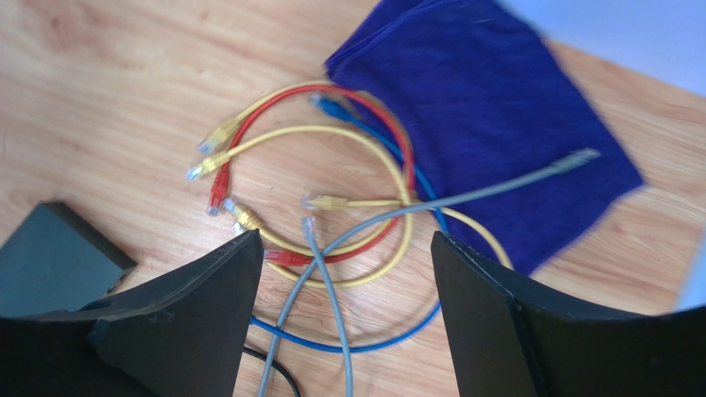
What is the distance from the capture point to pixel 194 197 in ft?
1.16

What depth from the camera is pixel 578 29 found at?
349 mm

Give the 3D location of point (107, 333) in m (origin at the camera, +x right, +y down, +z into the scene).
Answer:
(-0.038, 0.022, 0.055)

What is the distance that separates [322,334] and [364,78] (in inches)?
10.24

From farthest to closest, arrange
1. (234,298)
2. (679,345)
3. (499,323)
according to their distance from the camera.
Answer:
1. (234,298)
2. (499,323)
3. (679,345)

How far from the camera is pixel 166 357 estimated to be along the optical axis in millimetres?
73

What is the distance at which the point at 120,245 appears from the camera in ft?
1.17

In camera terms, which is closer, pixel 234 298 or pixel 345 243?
pixel 234 298

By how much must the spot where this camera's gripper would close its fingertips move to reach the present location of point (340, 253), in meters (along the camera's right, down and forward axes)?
(-0.008, 0.039, 0.208)

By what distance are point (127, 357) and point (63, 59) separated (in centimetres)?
41.0

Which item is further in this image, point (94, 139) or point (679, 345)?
point (94, 139)

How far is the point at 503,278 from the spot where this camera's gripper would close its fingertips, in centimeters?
7.1

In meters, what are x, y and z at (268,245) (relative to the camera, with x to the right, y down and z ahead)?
(-0.080, 0.048, 0.358)

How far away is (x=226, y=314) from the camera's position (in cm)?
10.7

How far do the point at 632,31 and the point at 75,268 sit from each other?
586mm

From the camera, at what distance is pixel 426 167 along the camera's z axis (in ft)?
1.16

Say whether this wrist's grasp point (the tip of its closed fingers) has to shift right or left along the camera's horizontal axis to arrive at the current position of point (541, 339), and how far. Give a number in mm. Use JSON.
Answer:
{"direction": "right", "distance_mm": 36}

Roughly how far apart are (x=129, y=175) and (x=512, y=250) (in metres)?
0.39

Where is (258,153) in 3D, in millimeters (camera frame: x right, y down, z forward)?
(-89, -44, 353)

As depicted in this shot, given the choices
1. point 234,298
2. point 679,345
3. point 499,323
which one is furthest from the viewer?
point 234,298

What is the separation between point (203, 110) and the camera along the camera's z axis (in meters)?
0.35

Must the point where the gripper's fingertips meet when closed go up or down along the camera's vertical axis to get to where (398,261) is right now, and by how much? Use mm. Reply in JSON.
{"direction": "down", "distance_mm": 46}

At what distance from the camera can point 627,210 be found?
1.177 feet

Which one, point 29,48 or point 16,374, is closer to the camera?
point 16,374

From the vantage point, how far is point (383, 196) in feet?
1.17

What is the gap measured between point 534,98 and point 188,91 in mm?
343

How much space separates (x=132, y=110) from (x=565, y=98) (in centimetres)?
43.1
